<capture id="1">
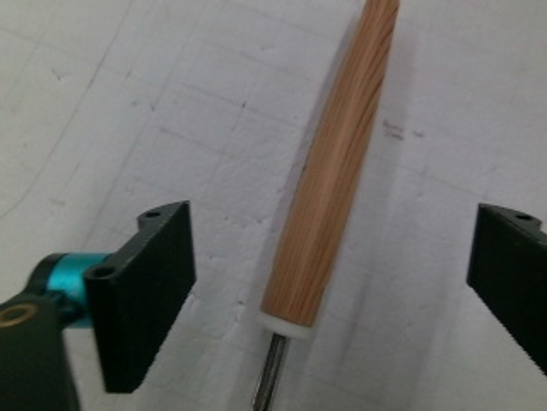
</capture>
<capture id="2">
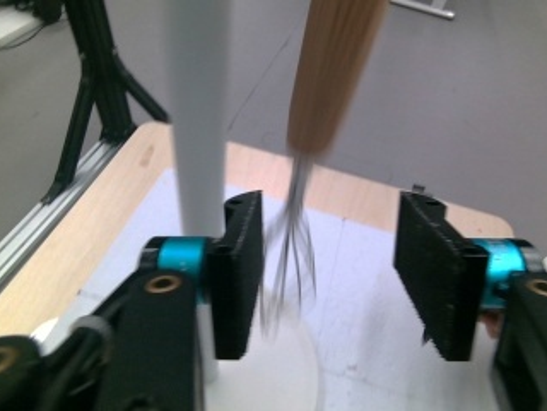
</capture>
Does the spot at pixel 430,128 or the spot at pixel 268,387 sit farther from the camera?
spot at pixel 430,128
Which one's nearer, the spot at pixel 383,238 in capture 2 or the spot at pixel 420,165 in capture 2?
spot at pixel 383,238 in capture 2
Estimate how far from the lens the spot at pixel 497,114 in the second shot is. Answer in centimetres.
178.1
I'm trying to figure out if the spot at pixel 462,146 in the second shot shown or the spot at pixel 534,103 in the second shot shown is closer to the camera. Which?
spot at pixel 462,146 in the second shot shown
